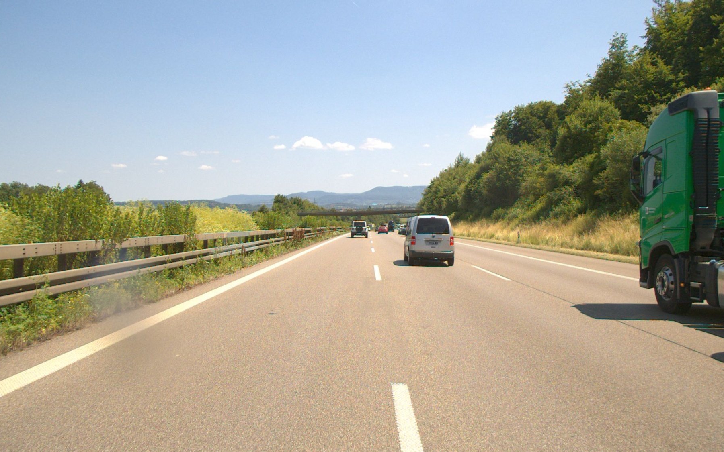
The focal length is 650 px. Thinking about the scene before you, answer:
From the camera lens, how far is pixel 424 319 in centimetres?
1040

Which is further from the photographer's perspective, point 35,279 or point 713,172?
point 713,172

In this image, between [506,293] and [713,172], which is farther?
[506,293]

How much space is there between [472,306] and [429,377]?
5912 mm

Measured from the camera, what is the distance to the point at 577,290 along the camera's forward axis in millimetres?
15285

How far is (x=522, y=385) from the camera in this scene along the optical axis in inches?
244

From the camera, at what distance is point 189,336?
8635 mm

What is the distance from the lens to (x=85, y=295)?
32.6ft

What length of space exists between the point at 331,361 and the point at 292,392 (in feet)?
4.24

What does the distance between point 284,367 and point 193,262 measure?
10.4 m

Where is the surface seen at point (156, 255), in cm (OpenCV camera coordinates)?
(-452, 62, 1435)

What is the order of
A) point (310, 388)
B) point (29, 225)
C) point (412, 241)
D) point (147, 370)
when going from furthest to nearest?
point (412, 241) → point (29, 225) → point (147, 370) → point (310, 388)

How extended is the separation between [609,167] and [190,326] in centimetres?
4696

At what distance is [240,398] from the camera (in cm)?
564

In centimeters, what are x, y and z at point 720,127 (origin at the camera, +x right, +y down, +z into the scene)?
(561, -147, 1008)

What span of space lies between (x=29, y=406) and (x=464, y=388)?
375 cm

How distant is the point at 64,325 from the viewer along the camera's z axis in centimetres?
887

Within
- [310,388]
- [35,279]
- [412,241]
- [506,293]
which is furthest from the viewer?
[412,241]

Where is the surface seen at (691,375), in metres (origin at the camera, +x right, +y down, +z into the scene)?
(3.41, 1.48, 6.70)

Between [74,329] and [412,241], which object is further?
[412,241]

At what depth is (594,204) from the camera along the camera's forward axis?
173 ft

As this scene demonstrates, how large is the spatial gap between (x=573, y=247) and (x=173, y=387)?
3595 cm

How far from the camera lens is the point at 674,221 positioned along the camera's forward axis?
37.9 ft
